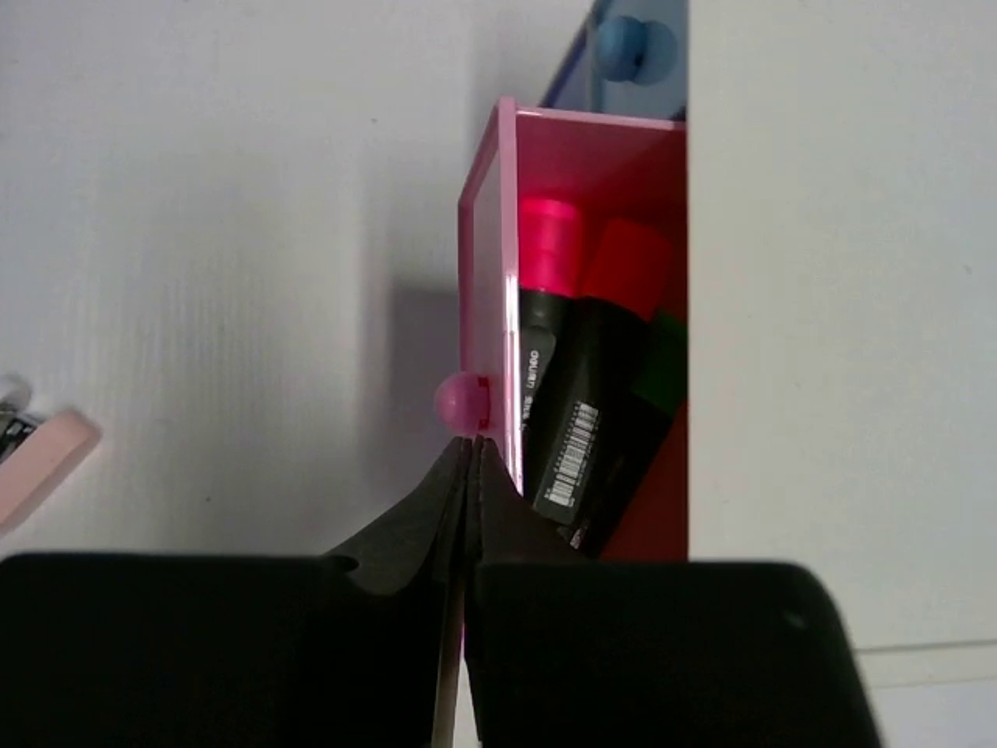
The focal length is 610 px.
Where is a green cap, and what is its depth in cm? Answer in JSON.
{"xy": [662, 373], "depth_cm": 18.6}
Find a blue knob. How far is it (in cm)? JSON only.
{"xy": [620, 38], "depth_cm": 19.1}
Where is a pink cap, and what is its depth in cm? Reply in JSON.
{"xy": [552, 250], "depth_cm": 18.9}
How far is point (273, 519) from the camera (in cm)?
28.0
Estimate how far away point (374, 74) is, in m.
0.300
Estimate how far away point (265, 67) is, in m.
0.289
